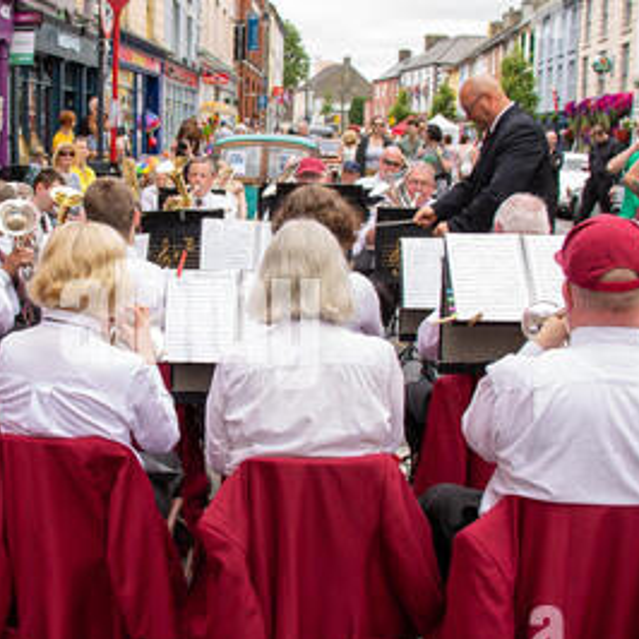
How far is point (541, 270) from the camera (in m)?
4.020
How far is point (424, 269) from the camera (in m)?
4.832
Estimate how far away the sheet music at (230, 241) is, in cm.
562.5
